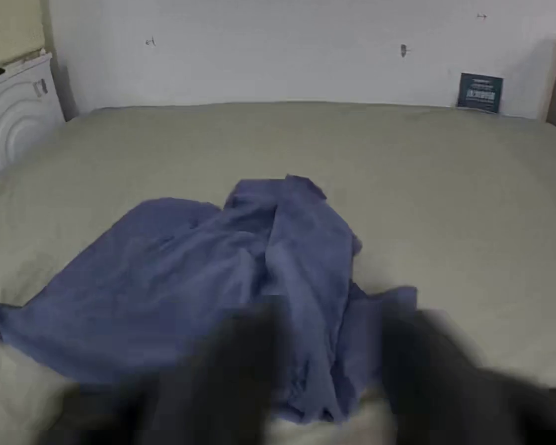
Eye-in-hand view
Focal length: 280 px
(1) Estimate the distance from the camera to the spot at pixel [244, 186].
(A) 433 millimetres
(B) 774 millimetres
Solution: A
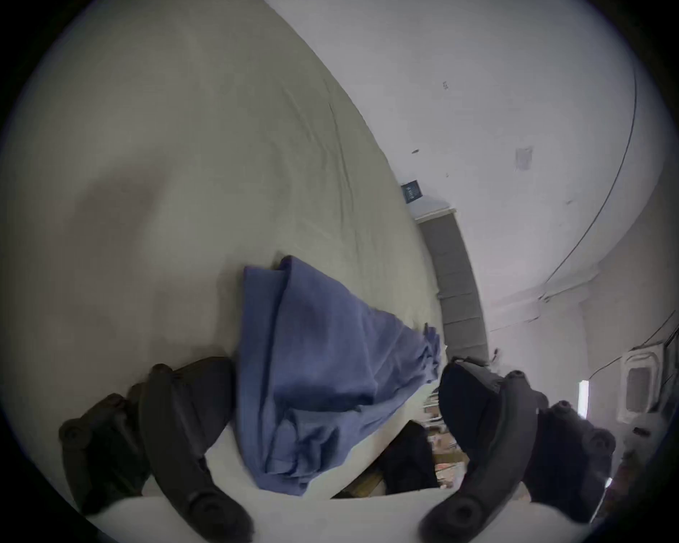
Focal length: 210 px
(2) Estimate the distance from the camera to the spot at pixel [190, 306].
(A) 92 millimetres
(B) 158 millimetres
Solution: A
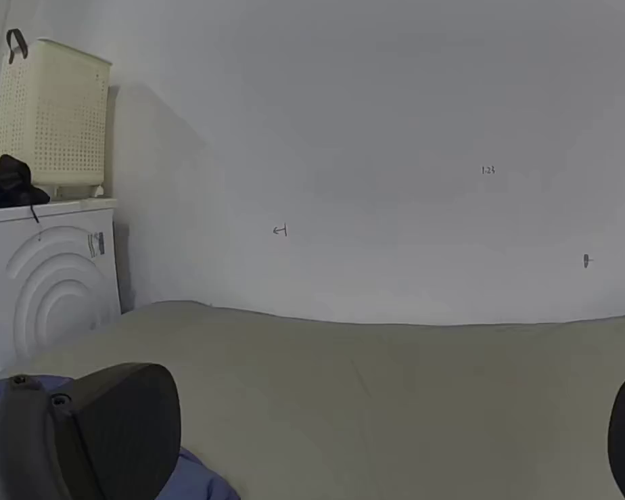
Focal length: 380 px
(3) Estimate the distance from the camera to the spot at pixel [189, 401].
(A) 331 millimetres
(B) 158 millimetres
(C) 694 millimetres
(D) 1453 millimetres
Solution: C
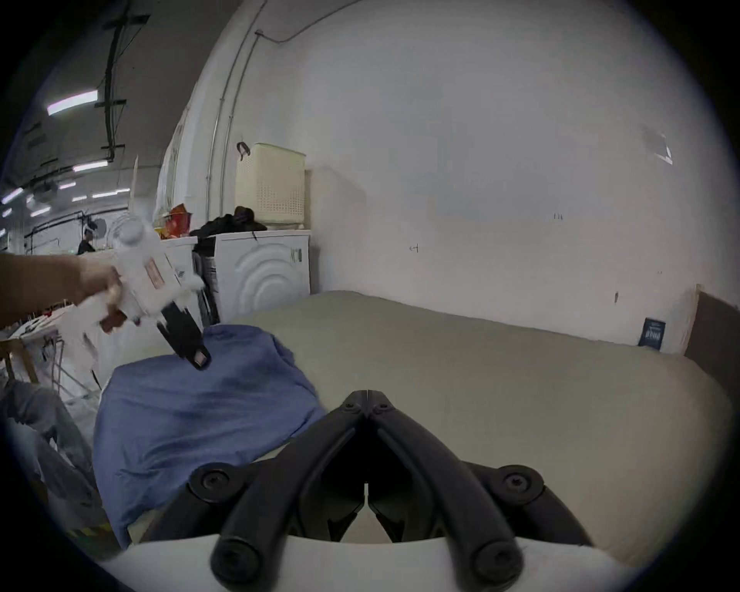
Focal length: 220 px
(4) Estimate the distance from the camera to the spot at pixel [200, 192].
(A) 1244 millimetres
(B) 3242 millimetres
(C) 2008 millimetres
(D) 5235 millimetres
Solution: A
